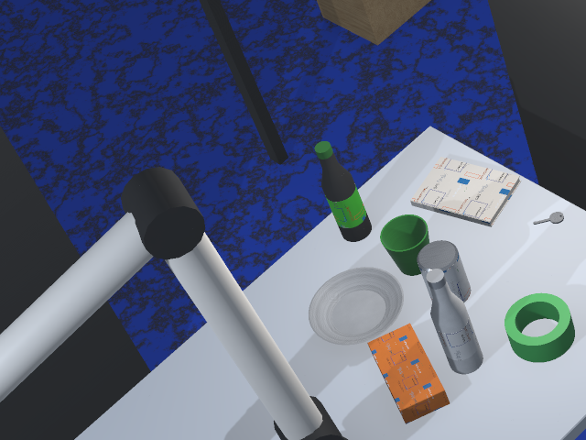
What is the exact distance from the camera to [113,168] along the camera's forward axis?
14.805 ft

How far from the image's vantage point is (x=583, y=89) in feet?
9.842

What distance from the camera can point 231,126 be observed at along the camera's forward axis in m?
4.478

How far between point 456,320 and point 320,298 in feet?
1.202

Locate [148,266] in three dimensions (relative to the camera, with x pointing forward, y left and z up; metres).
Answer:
(4.191, 0.392, -0.126)

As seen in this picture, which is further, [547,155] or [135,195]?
[547,155]

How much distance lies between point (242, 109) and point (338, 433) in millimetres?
2155

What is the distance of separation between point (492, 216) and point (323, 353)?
40.6 centimetres

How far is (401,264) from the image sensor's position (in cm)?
280.7

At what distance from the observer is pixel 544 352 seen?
102.09 inches

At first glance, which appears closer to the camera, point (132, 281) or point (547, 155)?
point (547, 155)

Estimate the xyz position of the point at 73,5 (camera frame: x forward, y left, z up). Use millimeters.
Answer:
(5138, 732, 716)

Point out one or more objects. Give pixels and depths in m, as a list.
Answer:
- cup (406, 241): 2.856 m
- box (408, 373): 2.633 m

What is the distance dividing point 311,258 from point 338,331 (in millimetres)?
203

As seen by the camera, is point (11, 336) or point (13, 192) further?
point (13, 192)

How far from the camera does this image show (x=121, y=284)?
6.929 ft

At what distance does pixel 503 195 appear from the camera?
2878mm

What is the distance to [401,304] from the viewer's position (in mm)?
2762
